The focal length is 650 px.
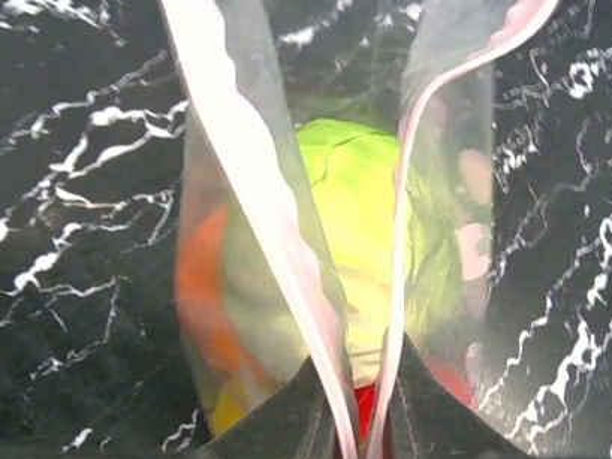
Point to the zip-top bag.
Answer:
(457, 178)

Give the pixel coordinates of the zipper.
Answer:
[222,162]

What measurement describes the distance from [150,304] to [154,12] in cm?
22.8

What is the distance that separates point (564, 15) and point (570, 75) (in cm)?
7.2

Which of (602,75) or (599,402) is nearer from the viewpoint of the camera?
(599,402)

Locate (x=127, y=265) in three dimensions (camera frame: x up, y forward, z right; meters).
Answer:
(-0.023, 0.414, -0.109)

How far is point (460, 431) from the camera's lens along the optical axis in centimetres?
8.4

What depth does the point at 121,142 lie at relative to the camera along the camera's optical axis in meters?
0.450

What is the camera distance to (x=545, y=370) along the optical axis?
434mm

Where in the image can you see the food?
[350, 213]

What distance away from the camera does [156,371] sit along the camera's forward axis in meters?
0.389

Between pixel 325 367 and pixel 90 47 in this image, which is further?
pixel 90 47

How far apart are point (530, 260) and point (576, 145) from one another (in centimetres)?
12.5

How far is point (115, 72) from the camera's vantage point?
0.473 meters

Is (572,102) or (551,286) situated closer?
(551,286)

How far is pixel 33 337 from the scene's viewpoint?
0.386 metres

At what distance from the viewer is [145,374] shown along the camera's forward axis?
387mm

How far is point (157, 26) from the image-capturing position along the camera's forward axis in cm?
49.7

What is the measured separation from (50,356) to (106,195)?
108 millimetres

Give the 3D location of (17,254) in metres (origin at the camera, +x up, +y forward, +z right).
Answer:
(-0.016, 0.405, -0.171)
